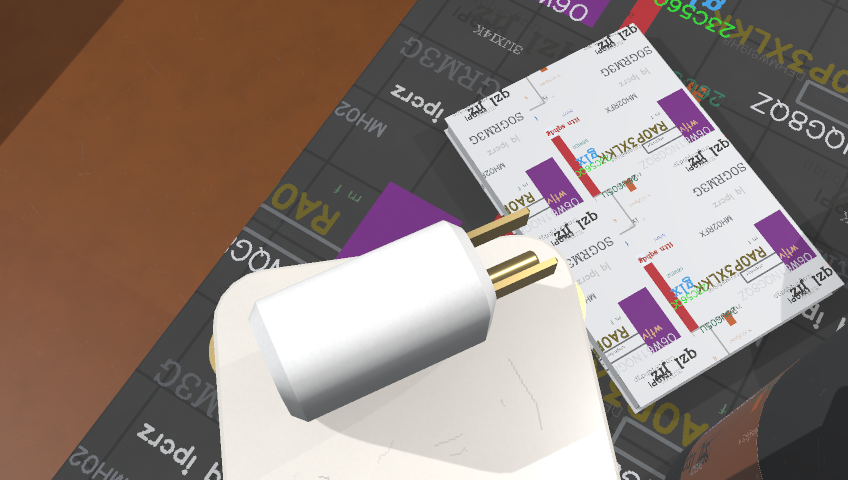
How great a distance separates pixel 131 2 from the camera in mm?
1607

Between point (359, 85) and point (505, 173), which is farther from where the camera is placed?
point (359, 85)

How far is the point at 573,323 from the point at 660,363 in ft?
1.003

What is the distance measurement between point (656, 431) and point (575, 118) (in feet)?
0.612

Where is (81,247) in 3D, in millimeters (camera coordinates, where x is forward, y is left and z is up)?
(1430, 513, -11)

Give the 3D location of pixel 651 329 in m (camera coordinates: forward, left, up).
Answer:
(0.515, -0.123, -0.048)

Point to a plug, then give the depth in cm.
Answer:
[386,314], 18.8 cm

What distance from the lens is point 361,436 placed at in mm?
209

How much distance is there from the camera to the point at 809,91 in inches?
23.31

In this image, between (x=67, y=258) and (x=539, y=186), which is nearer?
(x=539, y=186)

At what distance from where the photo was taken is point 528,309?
0.723 feet

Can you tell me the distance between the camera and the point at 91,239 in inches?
56.51

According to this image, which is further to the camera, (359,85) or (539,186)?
(359,85)

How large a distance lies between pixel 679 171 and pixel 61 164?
1.176 metres

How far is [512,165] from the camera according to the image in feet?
1.818

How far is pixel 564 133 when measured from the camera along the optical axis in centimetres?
56.3

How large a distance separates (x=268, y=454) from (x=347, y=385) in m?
0.029

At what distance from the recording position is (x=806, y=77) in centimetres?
59.6
